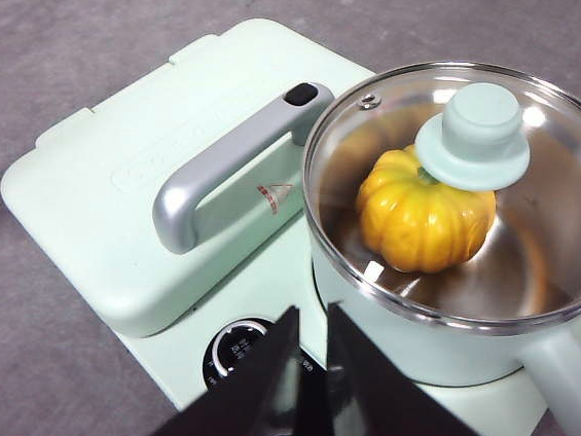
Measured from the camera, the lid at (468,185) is 0.196 meters away.
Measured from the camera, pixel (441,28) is 0.524 meters away.
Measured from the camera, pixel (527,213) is 0.265 meters away.
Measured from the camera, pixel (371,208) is 0.269 meters away.
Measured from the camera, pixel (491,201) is 0.262 meters away.
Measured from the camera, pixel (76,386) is 0.328 meters away.
